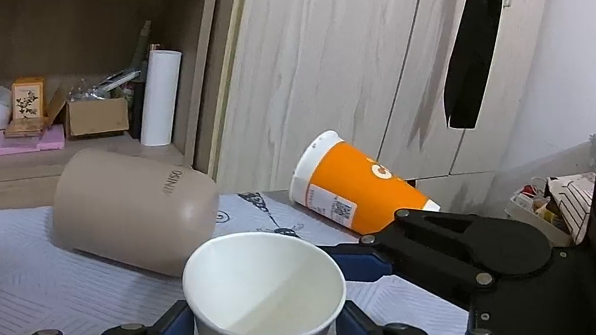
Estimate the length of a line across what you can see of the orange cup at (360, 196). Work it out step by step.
True size ≈ 7.0 cm
Opposite edges: (340, 225), (382, 165)
Apparent size = √((382 − 340)² + (225 − 165)²) = 73 px
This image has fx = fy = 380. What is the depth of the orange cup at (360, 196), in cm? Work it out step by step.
Distance from the camera = focal length × true size / apparent size = 380 × 7.0 / 73 = 36.4 cm
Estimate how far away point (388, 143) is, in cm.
80.7
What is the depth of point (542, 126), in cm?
103.4
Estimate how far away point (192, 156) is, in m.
0.672
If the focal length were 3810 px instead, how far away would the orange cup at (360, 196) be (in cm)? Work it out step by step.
Distance from the camera = focal length × true size / apparent size = 3810 × 7.0 / 73 = 365.3 cm
